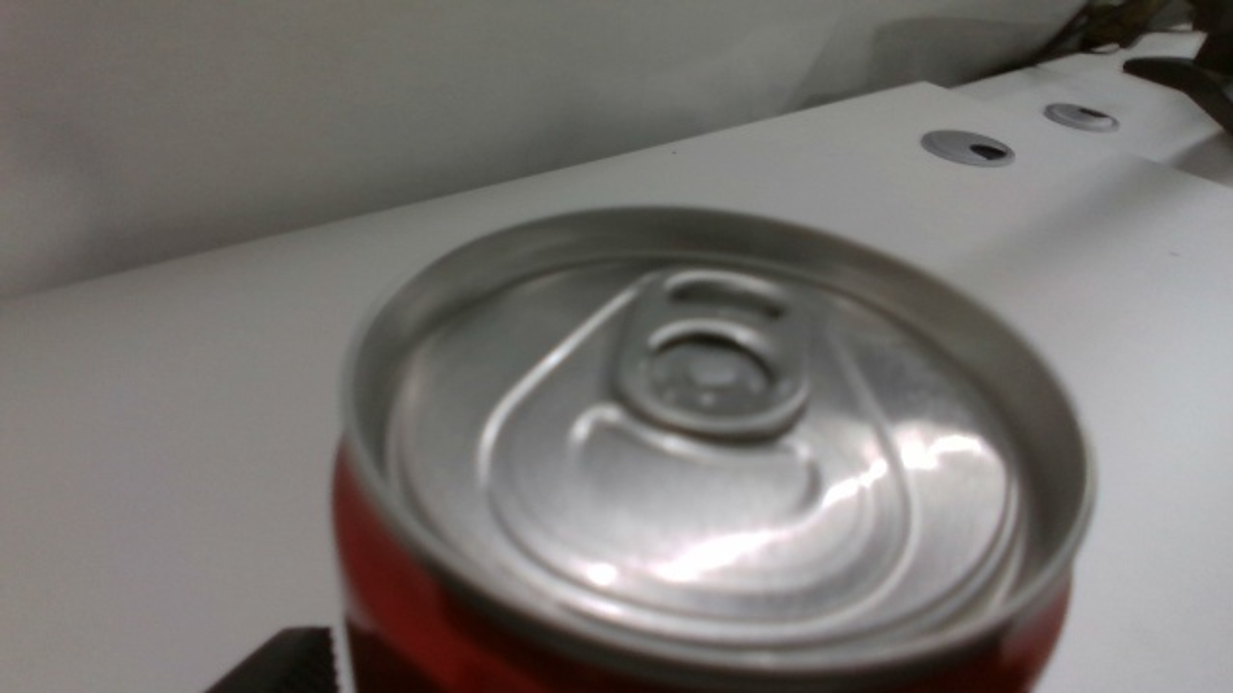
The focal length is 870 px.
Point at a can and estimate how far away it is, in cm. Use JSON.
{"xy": [717, 478], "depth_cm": 21.4}
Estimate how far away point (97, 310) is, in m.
0.311
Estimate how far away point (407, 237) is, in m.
0.385
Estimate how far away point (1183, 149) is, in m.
0.572
